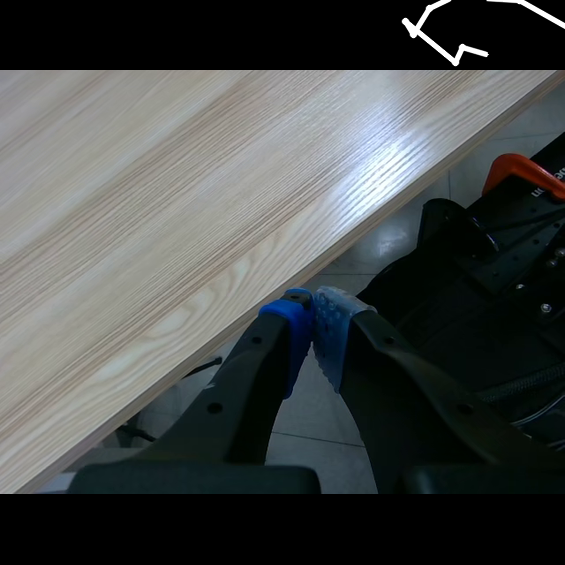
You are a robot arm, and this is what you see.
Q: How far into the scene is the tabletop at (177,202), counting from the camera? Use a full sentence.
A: The z-distance from the camera to the tabletop at (177,202) is 10.9 in.
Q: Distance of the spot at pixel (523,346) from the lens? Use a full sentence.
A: The distance between the lens and the spot at pixel (523,346) is 13.7 in.
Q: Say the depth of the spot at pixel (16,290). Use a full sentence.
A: In camera coordinates, the spot at pixel (16,290) has a depth of 11.6 in.
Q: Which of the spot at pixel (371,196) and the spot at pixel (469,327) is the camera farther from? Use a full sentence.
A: Of the spot at pixel (371,196) and the spot at pixel (469,327), the one with the larger depth is the spot at pixel (469,327).
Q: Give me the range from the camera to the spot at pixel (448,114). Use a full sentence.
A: From the viewpoint of this photo, the spot at pixel (448,114) is 9.1 in away.
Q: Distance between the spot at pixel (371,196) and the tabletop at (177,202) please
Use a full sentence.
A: The spot at pixel (371,196) and the tabletop at (177,202) are 6.0 in apart.
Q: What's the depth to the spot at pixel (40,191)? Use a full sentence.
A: The spot at pixel (40,191) appears at a camera distance of 13.7 in.
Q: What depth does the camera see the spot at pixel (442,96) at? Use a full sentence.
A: From the viewpoint of this photo, the spot at pixel (442,96) is 9.3 in away.
